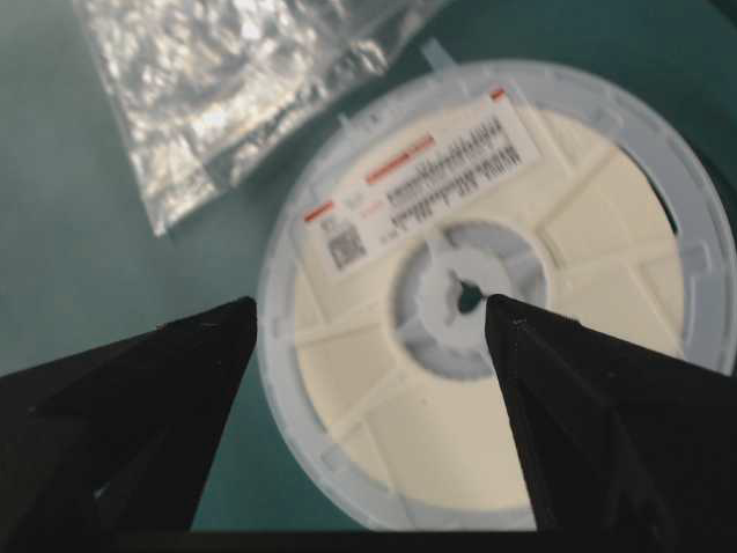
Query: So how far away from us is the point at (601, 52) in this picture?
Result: Maybe 27.0 cm.
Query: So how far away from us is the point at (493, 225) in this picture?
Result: Maybe 27.4 cm.
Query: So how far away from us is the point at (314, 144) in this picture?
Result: Maybe 32.0 cm.
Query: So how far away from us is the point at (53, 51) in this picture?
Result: Maybe 40.7 cm.
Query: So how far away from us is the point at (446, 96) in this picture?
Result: Maybe 29.3 cm.
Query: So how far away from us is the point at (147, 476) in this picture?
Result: Maybe 12.2 cm.
